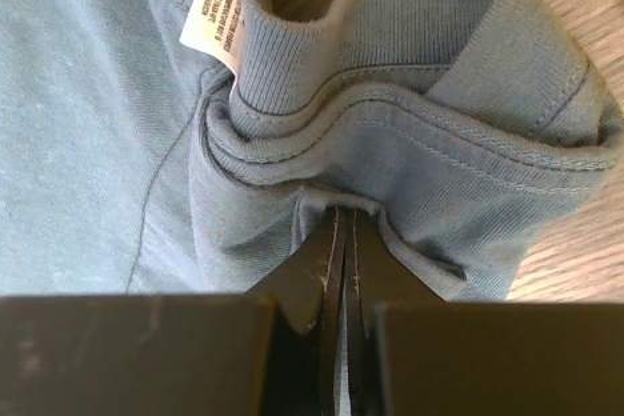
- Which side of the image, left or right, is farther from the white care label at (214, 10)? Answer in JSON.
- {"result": "right"}
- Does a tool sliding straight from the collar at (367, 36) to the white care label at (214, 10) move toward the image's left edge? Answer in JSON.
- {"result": "yes"}
